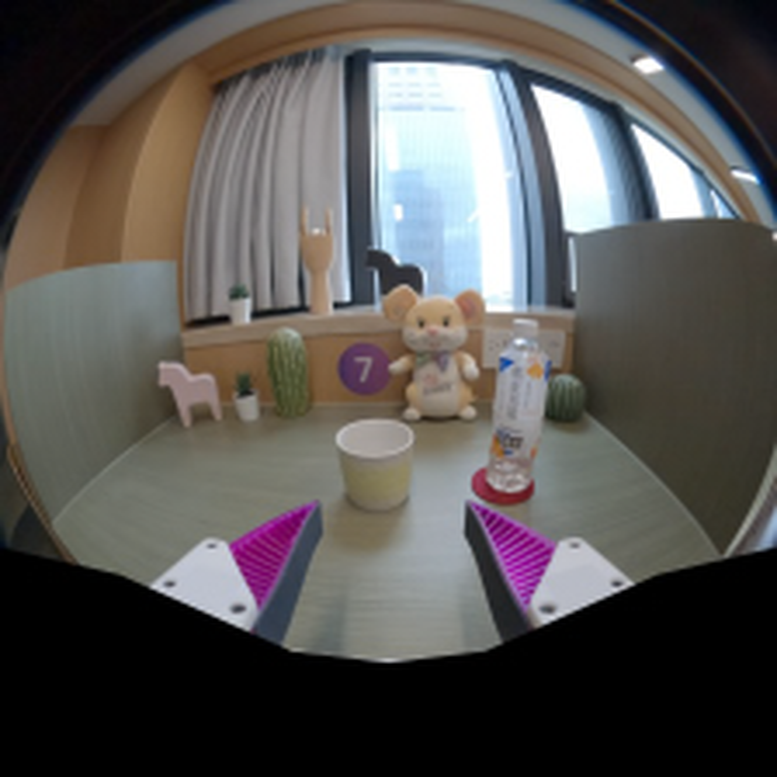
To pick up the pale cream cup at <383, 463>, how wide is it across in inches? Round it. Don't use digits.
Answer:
three inches
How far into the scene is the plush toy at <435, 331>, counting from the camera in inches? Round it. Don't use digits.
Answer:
twenty-one inches
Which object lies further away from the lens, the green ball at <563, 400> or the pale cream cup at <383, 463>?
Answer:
the green ball
